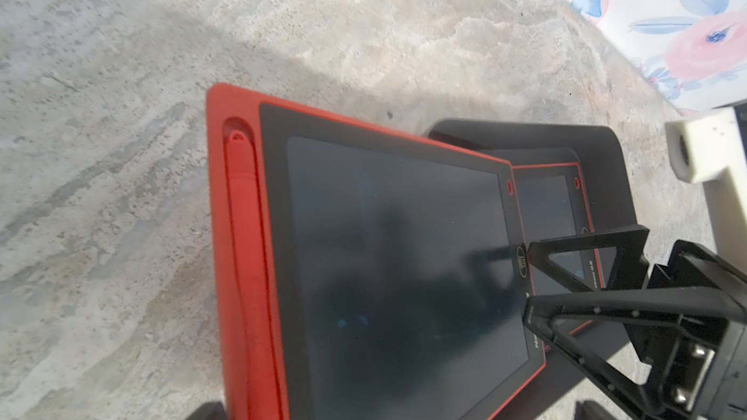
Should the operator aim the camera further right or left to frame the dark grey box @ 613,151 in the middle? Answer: Right
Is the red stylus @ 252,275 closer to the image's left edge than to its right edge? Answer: Yes
